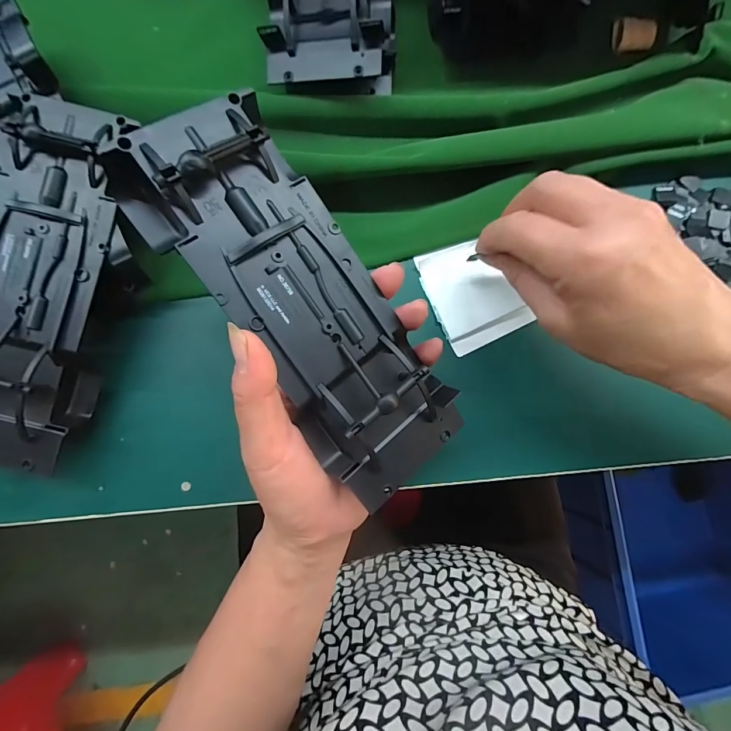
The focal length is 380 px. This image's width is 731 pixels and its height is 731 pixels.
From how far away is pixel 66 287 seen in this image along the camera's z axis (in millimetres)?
202

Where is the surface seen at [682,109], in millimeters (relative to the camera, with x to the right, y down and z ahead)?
(215, -174, 259)

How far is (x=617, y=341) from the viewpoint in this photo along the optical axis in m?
0.177

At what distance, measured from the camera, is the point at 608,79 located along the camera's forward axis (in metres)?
0.267

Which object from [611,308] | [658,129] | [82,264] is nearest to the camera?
[611,308]

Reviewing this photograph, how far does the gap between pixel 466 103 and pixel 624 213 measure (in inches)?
6.08

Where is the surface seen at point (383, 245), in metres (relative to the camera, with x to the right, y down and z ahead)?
(0.012, -0.079, 0.251)

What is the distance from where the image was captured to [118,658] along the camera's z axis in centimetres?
92.5

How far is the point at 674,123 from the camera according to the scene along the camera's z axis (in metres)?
0.256

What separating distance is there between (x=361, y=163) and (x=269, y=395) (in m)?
0.158

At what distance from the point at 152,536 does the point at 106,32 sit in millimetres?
1003

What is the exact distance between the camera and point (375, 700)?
0.212 meters

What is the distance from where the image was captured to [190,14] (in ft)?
0.853

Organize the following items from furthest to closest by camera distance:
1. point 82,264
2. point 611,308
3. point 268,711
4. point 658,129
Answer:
point 658,129
point 268,711
point 82,264
point 611,308

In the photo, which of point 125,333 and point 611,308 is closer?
point 611,308

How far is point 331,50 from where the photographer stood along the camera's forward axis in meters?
0.239

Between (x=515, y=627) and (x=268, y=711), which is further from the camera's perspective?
(x=515, y=627)

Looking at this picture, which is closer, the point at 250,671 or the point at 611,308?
the point at 611,308

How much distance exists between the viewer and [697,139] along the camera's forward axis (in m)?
0.256

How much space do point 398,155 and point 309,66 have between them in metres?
0.079

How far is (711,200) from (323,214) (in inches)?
11.40

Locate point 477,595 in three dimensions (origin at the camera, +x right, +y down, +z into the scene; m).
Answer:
(0.090, 0.185, 0.309)

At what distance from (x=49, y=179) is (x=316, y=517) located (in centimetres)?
22.5
